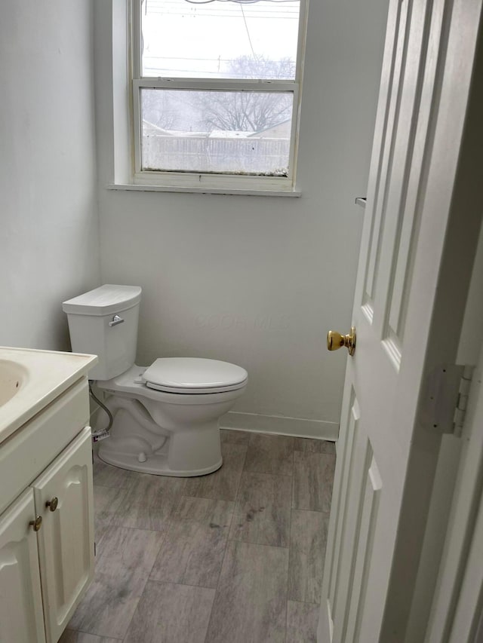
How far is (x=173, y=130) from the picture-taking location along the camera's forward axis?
7.93ft

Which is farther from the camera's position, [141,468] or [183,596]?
[141,468]

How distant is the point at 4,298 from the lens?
1679 mm

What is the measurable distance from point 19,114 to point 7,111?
0.24ft

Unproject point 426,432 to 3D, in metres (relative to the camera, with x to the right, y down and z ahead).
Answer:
(0.21, 0.12, 0.54)

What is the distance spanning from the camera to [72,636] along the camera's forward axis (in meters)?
1.38

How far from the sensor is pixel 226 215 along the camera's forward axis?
7.66 ft

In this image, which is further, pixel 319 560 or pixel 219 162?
pixel 219 162

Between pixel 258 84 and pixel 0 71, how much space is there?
1.18m

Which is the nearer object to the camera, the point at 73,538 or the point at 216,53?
the point at 73,538

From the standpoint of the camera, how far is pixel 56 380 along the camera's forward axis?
45.0 inches

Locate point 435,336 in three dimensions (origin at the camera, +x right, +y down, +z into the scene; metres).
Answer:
(0.21, 0.02, 0.52)

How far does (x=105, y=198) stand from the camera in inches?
93.6

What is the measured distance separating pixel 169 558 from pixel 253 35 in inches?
89.5

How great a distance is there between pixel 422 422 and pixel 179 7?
2.41 metres

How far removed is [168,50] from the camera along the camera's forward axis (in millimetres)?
2340

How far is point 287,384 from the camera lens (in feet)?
8.26

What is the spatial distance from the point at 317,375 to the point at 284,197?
91 cm

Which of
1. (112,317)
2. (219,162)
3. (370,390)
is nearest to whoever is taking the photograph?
(370,390)

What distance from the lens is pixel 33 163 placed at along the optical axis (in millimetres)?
1794

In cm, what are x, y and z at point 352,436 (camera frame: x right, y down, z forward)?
(25, 26, 107)

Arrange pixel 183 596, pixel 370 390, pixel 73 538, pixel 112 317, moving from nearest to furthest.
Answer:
pixel 370 390 < pixel 73 538 < pixel 183 596 < pixel 112 317

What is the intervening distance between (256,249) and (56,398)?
1424 mm
